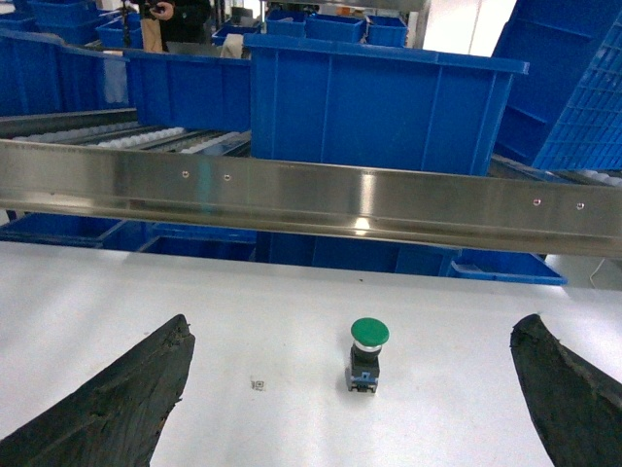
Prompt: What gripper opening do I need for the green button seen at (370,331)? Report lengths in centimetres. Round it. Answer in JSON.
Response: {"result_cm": 3}

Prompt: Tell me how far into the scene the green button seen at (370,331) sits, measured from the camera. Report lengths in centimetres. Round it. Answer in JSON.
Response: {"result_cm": 39}

